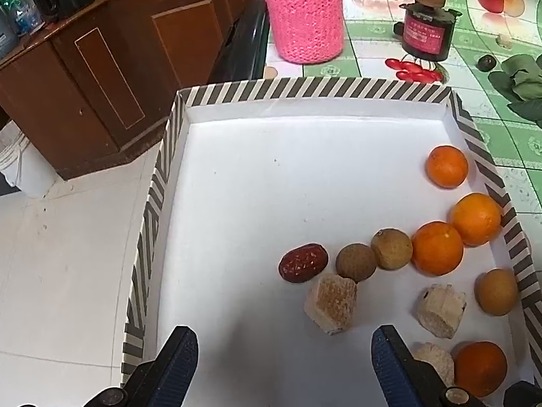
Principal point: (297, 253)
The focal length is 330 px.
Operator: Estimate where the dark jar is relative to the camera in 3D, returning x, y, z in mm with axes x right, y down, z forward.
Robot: (151, -230, 255)
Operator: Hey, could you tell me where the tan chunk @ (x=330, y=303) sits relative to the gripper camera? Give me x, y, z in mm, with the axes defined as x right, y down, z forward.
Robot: (24, 30, 164)
